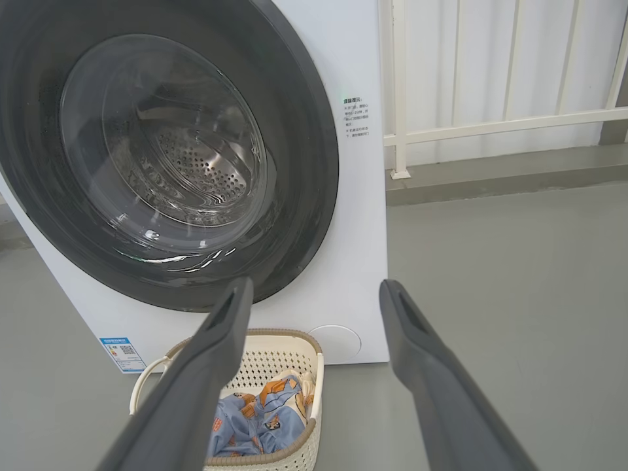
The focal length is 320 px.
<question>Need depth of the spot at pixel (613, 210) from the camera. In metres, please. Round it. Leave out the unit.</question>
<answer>0.93</answer>
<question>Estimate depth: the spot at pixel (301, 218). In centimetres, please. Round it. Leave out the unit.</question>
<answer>42</answer>
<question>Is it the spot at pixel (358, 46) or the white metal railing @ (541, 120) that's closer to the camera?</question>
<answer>spot at pixel (358, 46)</answer>
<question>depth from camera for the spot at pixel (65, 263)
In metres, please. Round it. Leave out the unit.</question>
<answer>0.53</answer>
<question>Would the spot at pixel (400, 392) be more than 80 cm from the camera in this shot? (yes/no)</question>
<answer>no</answer>
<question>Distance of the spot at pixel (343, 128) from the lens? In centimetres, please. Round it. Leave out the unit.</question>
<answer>40</answer>
